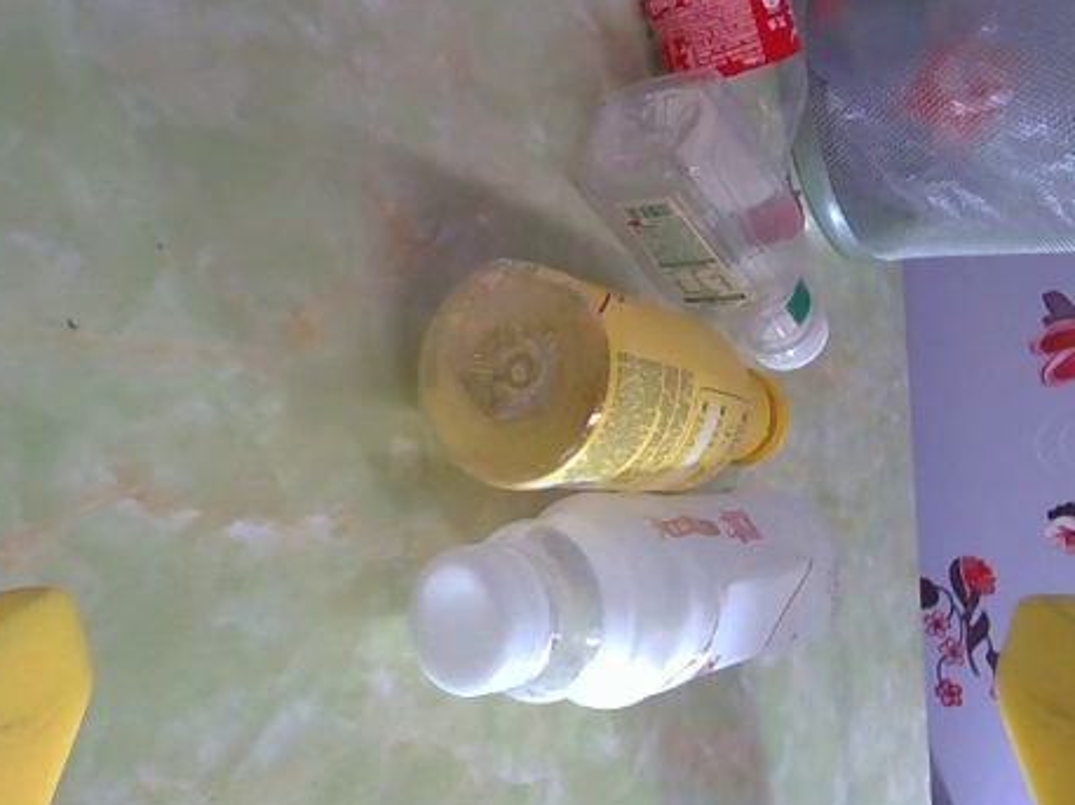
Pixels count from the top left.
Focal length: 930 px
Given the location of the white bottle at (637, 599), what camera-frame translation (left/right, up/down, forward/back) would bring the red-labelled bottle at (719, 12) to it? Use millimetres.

left 51, down 214, back 128

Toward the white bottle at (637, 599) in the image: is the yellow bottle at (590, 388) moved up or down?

down

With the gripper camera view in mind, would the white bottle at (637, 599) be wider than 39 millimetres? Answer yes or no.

Yes.

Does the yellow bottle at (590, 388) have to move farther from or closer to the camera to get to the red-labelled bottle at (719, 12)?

farther

